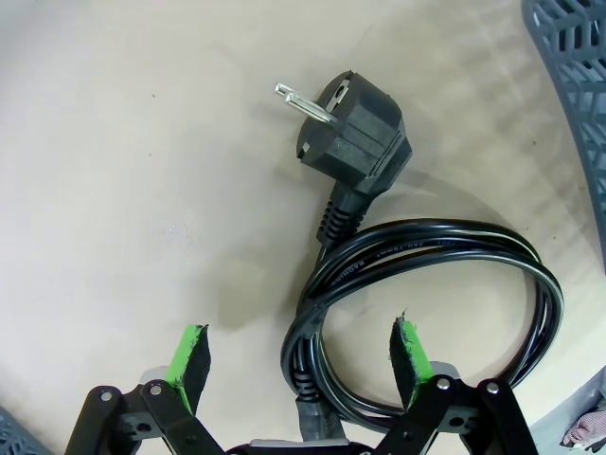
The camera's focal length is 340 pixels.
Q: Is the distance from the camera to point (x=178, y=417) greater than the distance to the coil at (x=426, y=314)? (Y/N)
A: N
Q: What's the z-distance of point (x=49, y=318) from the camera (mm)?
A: 167 millimetres
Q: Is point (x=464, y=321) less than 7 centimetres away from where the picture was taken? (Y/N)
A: N
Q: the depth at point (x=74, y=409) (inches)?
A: 7.6 inches
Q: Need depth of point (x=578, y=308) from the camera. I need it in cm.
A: 17.5 centimetres
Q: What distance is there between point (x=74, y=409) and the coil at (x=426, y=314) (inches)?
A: 10.0 inches
